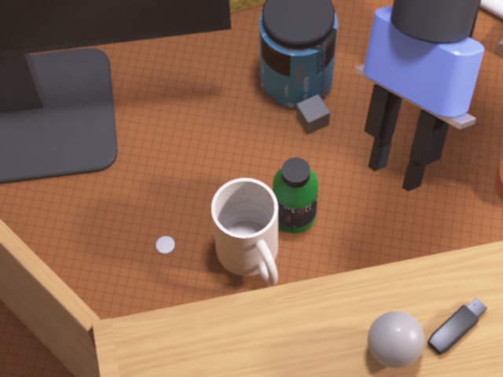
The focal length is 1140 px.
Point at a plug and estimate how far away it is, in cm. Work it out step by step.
Position in the image: (456, 327)
Edges: (449, 317), (465, 334)
Span in pixels = √((465 - 449)² + (334 - 317)²) = 23 px
Real span ≈ 1.8 cm
Distance from the camera = focal length · real span / span in pixels = 1140 · 1.8 / 23 = 89.2 cm
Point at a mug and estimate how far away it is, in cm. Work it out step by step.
Position in the image: (246, 217)
Edges: (215, 232), (277, 231)
Span in pixels = √((277 - 215)² + (232 - 231)²) = 62 px
Real span ≈ 6.5 cm
Distance from the camera = focal length · real span / span in pixels = 1140 · 6.5 / 62 = 119.5 cm
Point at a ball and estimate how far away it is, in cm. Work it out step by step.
Position in the image: (395, 339)
Edges: (375, 319), (416, 360)
Span in pixels = √((416 - 375)² + (360 - 319)²) = 58 px
Real span ≈ 4.2 cm
Distance from the camera = focal length · real span / span in pixels = 1140 · 4.2 / 58 = 82.6 cm
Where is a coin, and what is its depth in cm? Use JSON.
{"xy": [165, 244], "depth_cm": 127.2}
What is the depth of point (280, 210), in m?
1.237
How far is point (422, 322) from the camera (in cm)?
88.3
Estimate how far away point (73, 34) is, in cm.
120.7
